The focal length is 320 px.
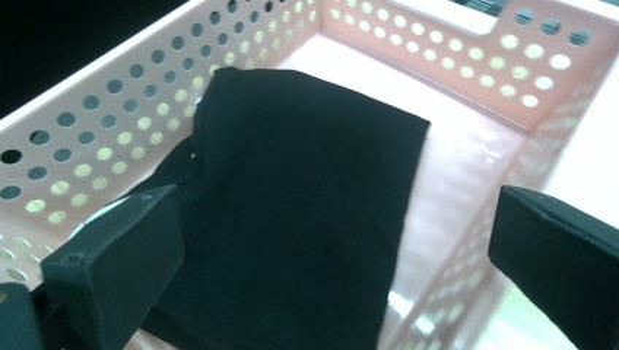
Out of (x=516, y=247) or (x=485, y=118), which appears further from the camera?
(x=485, y=118)

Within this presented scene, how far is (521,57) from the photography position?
0.637 feet

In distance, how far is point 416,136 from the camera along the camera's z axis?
22.4cm

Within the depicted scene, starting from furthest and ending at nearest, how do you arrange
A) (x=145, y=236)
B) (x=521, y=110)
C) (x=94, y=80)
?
(x=521, y=110) → (x=94, y=80) → (x=145, y=236)

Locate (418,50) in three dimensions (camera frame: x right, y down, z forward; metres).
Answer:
(0.083, -0.095, 0.240)

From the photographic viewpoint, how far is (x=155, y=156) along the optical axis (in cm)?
22.1

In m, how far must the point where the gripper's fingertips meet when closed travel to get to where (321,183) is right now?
0.10

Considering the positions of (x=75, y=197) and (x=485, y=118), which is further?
(x=485, y=118)

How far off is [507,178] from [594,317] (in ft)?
0.49

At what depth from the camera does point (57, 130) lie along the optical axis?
16.4cm

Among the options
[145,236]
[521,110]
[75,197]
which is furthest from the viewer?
[521,110]

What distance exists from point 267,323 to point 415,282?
8.4 cm

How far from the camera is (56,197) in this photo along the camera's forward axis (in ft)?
0.60

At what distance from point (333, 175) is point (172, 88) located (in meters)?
0.12

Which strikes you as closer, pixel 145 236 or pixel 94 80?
pixel 145 236

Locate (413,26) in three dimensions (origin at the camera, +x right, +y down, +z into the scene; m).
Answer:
(0.077, -0.108, 0.231)

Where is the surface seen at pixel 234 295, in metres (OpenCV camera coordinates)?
(-0.042, 0.068, 0.177)

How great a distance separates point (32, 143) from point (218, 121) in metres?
0.10

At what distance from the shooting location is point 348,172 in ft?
0.69

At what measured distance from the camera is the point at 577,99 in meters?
0.16

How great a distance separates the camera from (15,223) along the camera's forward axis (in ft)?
0.56

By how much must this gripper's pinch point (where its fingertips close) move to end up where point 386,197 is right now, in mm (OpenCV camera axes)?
(40, 8, 90)

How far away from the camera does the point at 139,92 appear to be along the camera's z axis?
0.19m

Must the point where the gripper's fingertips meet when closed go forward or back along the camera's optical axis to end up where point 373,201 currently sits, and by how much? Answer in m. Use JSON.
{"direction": "forward", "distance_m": 0.089}

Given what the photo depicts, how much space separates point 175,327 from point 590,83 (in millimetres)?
247

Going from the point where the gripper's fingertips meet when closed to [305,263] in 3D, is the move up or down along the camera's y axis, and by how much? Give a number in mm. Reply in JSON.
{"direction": "down", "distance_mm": 45}
